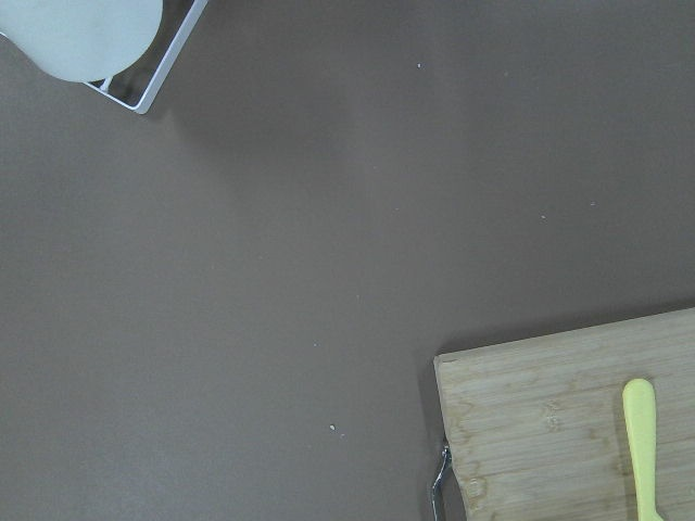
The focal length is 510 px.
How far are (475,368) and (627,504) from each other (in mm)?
145

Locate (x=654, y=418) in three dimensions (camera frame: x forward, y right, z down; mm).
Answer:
(344, 209, 106)

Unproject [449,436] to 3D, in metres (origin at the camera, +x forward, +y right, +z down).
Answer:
(0.349, 0.070, 0.120)

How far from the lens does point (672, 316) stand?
0.35m

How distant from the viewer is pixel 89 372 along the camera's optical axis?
356mm

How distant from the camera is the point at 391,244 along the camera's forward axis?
355 mm

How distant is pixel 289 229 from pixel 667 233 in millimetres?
268

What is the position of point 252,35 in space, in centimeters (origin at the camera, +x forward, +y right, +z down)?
(34.5, -6.5, -15.6)

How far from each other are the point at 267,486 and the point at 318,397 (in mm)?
75

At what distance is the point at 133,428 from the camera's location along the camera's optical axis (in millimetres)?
359

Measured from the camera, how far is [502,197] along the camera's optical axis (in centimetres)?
35.4

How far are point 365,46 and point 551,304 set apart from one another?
0.22m

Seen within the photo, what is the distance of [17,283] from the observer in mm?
352

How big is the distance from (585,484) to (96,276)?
0.37m

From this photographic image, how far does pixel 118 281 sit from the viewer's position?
13.89 inches

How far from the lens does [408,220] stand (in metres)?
0.35

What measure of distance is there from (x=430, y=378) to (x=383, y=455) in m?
0.07

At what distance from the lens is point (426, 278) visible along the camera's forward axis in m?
0.36
